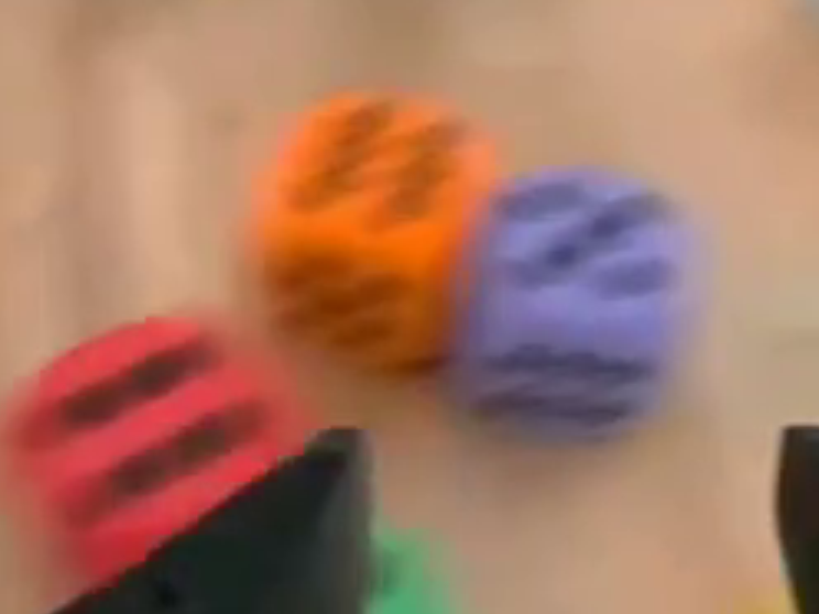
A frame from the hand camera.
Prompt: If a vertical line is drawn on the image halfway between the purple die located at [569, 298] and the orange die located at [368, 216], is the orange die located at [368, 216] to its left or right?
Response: Left.

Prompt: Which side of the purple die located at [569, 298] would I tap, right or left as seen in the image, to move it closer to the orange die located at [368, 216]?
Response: Right.

